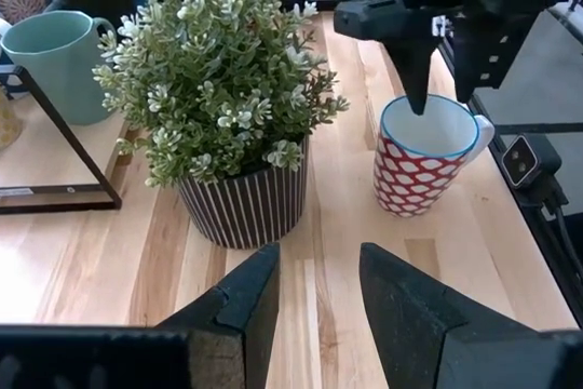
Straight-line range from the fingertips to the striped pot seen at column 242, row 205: 19.3 centimetres.
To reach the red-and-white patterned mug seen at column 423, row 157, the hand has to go right.
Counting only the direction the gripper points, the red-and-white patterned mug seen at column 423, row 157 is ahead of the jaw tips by 18.7 centimetres.
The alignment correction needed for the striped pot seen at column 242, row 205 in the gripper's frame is 5.3 centimetres left and 5.1 centimetres down.
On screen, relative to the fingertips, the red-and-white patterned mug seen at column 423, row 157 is higher.
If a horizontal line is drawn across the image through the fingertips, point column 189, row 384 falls below it.
